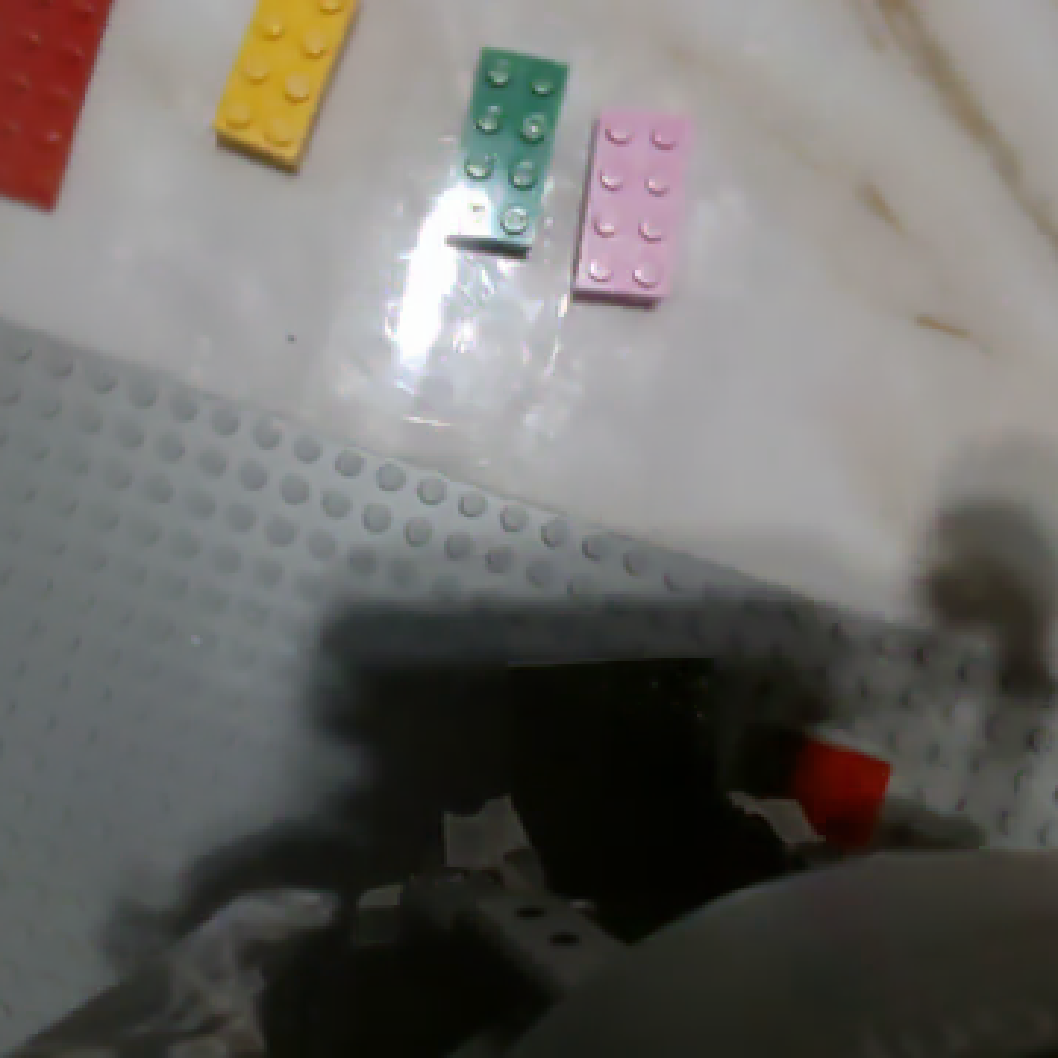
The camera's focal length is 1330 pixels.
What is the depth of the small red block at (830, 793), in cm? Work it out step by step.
Actual size ~ 1.5 cm
Endpoints: (792, 781), (879, 810)
Apparent size = sqrt((879 - 792)**2 + (810 - 781)**2) = 92 px
Depth = focal length * actual size / apparent size = 1330 * 1.5 / 92 = 21.7 cm
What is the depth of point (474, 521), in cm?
24.5
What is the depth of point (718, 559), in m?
0.246
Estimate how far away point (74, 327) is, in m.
0.245
